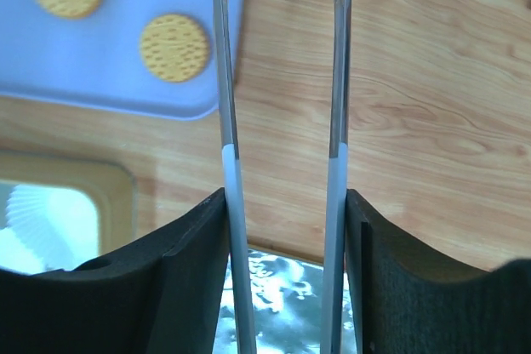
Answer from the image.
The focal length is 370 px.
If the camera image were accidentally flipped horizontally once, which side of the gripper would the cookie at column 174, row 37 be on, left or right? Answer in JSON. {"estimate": "right"}
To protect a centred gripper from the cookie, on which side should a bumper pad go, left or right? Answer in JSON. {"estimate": "left"}
